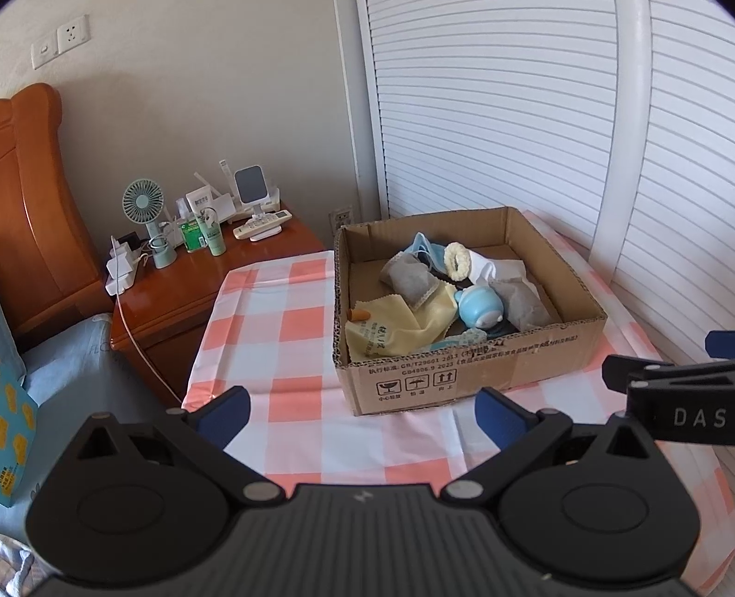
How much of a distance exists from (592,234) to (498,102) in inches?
11.51

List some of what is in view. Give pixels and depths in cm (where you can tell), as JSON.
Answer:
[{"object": "pink-and-white checked table", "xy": [293, 330], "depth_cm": 41.6}, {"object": "wooden nightstand", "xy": [182, 284], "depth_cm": 63.4}, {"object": "small fan", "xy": [143, 200], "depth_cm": 62.9}, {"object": "fluffy cream ring", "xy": [457, 261]}, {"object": "yellow cloth", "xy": [390, 328], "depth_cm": 36.9}, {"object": "blue face mask", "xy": [420, 244], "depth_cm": 45.2}]

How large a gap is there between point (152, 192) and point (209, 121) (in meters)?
0.272

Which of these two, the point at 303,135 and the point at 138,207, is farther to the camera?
the point at 303,135

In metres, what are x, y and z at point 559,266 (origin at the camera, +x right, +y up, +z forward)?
(0.214, 0.036, 0.344)

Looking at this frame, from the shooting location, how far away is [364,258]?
48.6cm

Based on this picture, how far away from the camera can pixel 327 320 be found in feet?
1.391

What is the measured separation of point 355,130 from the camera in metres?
0.966

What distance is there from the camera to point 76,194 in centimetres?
64.7

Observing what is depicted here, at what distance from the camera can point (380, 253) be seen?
1.589 ft

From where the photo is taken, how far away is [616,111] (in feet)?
1.032

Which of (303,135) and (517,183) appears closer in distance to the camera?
(517,183)

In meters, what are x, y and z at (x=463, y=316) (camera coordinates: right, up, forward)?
(0.099, -0.018, 0.345)

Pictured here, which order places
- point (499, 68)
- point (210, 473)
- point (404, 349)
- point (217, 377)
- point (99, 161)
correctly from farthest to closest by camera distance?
1. point (99, 161)
2. point (499, 68)
3. point (217, 377)
4. point (404, 349)
5. point (210, 473)

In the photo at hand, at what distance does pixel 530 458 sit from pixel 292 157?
1017mm

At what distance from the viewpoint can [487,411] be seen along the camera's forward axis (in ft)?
0.377

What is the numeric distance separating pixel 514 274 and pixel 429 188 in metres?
0.525

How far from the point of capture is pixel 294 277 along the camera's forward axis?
50.0 centimetres
